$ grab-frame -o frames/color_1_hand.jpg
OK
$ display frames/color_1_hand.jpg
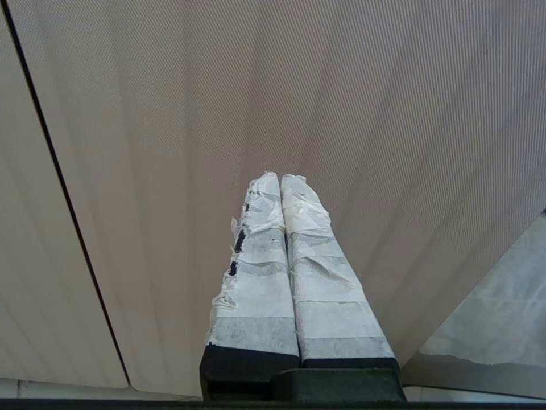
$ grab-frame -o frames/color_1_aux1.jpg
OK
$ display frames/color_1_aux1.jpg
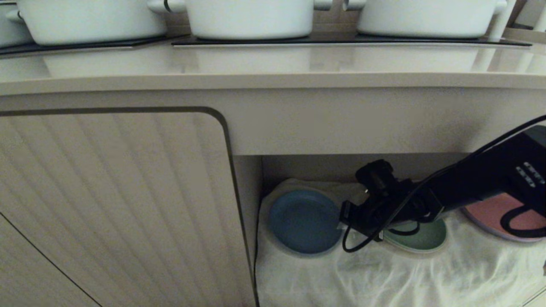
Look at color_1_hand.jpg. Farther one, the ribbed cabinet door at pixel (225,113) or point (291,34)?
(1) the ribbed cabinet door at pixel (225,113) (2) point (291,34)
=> 1
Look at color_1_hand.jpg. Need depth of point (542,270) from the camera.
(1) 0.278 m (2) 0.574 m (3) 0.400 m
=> 3
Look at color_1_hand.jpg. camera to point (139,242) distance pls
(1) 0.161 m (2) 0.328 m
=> 2
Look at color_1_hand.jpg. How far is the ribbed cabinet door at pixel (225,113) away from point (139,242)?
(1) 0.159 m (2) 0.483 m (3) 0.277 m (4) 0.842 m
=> 1
